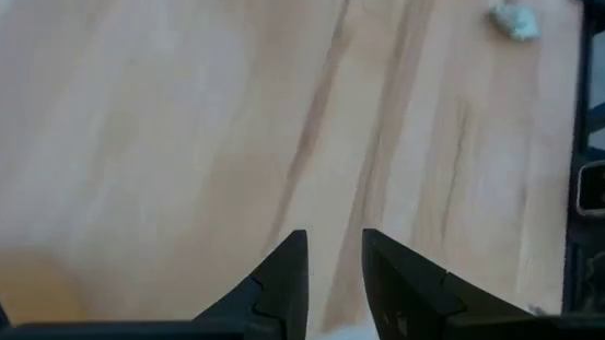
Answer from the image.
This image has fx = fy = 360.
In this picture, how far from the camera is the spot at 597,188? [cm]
27.3 centimetres
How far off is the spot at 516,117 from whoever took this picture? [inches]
11.7 inches
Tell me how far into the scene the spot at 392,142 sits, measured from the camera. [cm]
25.4 centimetres
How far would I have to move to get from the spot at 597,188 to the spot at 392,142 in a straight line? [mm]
169 millimetres
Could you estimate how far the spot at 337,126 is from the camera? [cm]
24.4 centimetres
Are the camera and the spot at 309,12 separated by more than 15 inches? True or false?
false
